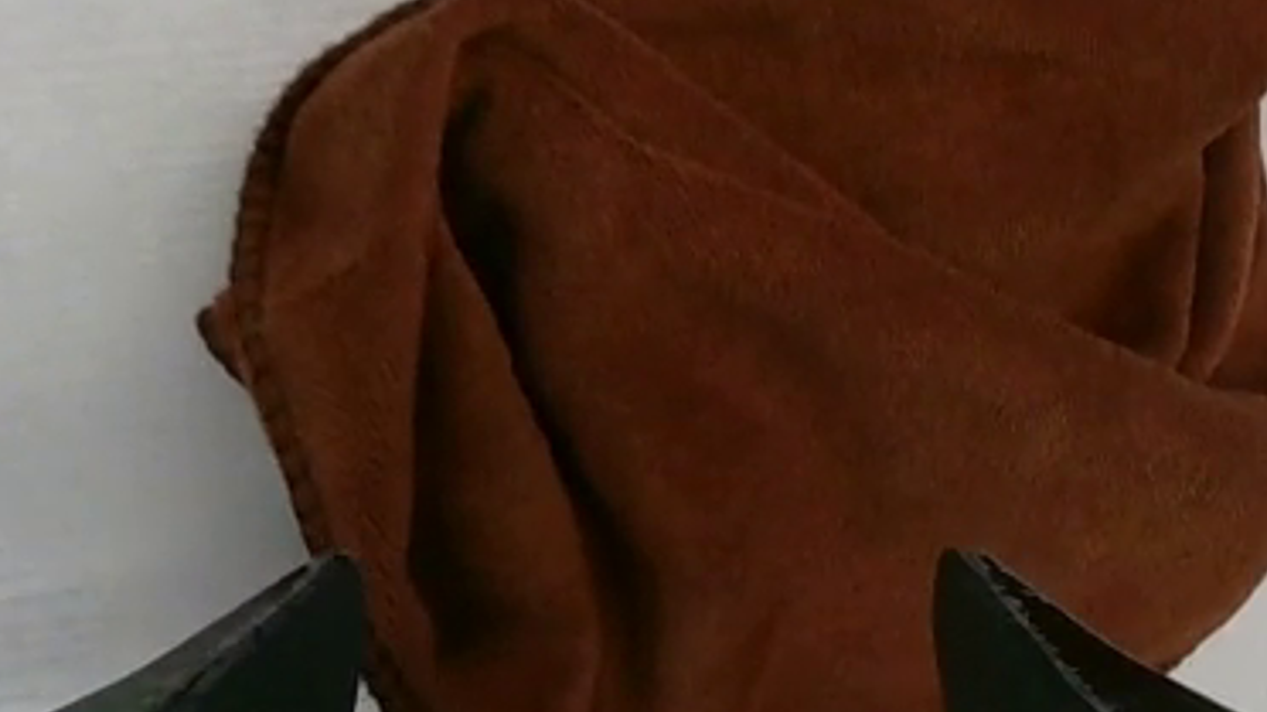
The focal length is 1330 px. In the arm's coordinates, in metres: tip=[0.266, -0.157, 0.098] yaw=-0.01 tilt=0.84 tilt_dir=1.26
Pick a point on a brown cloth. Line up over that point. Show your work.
Brown cloth: at (737, 257)
Spot straight below the gripper: (540, 487)
Offset right in the picture ~ 0.028 m
Offset up in the picture ~ 0.035 m
Picture right, in the arm's axes = (cos(yaw), sin(yaw)) = (cos(-0.01), sin(-0.01)) = (1.000, -0.010)
Picture up, in the arm's axes = (-sin(yaw), cos(yaw)) = (0.010, 1.000)
Move = offset right * picture right + offset up * picture up = 0.028 * (1.000, -0.010) + 0.035 * (0.010, 1.000) = (0.028, 0.035) m
New position = tip + move = (0.266, -0.157) + (0.028, 0.035) = (0.294, -0.122) m
Distance to move = sqrt(0.028**2 + 0.035**2) = 0.045 m
Already lined up (within 0.02 m)? 0.045 >= 0.02, so no
